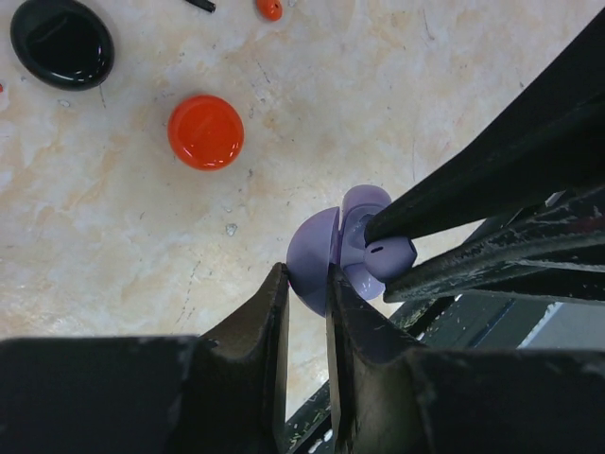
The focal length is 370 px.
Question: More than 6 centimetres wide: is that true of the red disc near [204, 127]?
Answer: No

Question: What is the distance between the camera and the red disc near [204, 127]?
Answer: About 23.6 centimetres

